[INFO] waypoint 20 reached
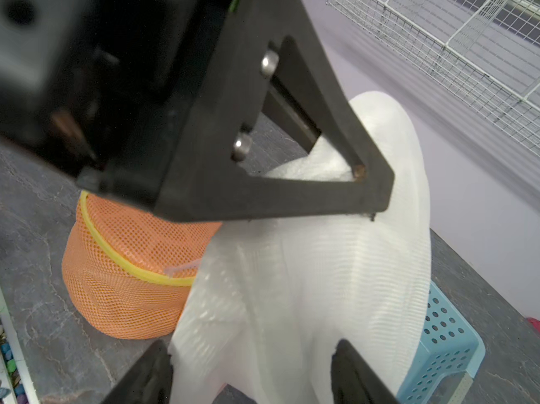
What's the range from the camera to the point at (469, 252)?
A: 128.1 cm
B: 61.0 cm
B
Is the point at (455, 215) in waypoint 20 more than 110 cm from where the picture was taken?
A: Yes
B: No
B
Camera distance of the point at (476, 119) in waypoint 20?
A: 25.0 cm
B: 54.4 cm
B
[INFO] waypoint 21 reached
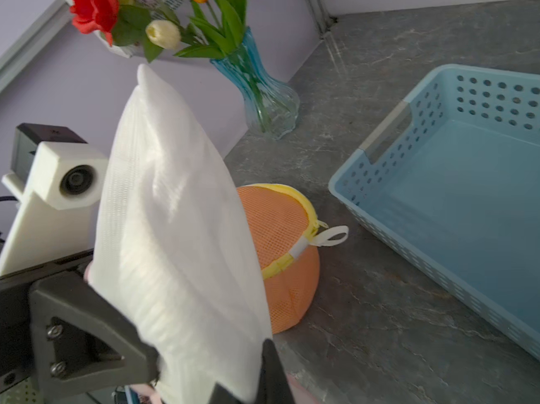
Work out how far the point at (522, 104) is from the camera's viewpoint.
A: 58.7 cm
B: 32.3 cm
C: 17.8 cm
B
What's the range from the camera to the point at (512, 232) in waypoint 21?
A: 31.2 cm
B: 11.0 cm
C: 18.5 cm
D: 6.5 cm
A
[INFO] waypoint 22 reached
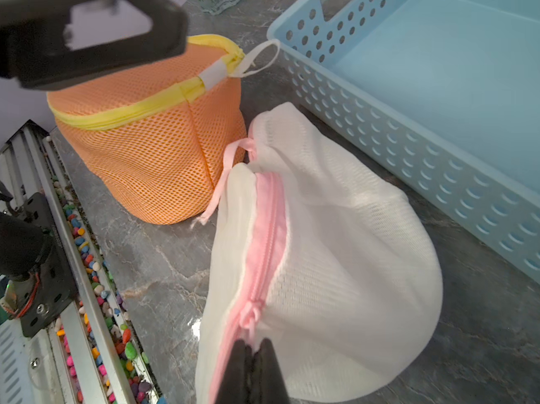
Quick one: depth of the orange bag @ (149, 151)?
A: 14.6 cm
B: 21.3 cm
B
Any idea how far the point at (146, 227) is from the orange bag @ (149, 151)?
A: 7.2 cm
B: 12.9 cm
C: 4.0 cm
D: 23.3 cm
B
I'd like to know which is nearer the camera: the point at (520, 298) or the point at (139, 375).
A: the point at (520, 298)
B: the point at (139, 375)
A
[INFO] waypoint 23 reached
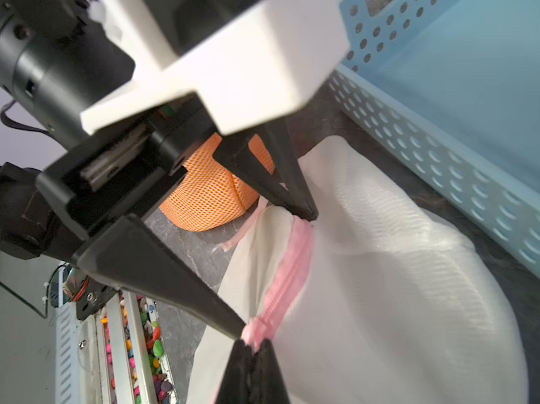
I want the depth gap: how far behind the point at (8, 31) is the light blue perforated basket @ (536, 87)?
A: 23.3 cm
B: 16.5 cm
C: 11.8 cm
C
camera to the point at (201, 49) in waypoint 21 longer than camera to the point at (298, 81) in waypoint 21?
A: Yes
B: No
B
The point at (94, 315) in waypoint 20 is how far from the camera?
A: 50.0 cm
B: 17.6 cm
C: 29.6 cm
C
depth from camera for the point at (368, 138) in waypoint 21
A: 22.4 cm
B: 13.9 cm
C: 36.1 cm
C
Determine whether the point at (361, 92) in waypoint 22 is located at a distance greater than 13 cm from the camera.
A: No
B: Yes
B
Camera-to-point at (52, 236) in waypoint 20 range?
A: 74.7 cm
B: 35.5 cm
B
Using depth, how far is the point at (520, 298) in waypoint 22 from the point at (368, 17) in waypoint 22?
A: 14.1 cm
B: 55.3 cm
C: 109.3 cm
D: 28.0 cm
D
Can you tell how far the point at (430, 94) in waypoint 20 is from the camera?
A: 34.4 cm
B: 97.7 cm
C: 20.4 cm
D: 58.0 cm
D
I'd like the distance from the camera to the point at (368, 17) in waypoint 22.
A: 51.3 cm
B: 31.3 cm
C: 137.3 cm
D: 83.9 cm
B
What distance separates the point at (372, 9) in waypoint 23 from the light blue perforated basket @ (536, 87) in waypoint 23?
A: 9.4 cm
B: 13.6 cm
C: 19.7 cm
B
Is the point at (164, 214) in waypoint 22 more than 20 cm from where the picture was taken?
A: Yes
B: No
A
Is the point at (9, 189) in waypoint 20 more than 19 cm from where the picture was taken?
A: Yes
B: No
A
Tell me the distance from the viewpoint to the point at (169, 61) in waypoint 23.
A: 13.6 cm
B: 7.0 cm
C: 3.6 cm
B
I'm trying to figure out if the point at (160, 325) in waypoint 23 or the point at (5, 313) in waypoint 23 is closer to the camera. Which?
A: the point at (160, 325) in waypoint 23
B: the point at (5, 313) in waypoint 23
A
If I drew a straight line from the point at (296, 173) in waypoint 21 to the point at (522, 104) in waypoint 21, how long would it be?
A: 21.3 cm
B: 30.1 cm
B
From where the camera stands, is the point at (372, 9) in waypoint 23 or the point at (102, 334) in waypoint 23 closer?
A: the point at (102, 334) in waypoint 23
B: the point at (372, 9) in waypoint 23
B
